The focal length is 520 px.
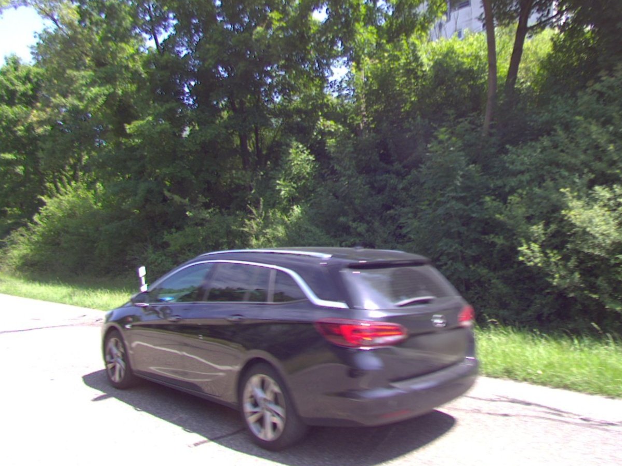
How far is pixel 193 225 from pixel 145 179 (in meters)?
2.52

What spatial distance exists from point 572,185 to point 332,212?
28.2 ft

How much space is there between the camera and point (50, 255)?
30.4 metres

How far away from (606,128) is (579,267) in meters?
3.76

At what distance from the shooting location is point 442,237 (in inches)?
379

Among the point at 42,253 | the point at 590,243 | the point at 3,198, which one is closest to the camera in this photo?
the point at 590,243

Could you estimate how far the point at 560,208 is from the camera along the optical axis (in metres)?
8.01

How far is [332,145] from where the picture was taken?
642 inches

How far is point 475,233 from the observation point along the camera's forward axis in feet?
32.2

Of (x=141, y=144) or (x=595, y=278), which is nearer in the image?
(x=595, y=278)

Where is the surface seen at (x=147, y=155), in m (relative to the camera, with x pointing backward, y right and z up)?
(-22.60, -6.68, 3.12)

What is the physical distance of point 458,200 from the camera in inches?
414

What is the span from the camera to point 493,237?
9.63 metres

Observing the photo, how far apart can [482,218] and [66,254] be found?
27807mm

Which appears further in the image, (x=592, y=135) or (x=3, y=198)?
(x=3, y=198)

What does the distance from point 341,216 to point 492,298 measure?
11.8 meters

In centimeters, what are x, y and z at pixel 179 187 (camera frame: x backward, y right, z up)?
(-2361, -567, 194)

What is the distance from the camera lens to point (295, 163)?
20.3 metres

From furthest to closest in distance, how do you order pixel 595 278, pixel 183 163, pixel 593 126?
pixel 183 163 → pixel 593 126 → pixel 595 278

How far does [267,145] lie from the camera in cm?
2787

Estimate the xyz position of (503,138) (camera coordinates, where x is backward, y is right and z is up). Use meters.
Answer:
(-11.78, 4.53, 2.17)

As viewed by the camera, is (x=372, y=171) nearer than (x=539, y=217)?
No

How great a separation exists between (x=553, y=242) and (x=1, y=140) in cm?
3818
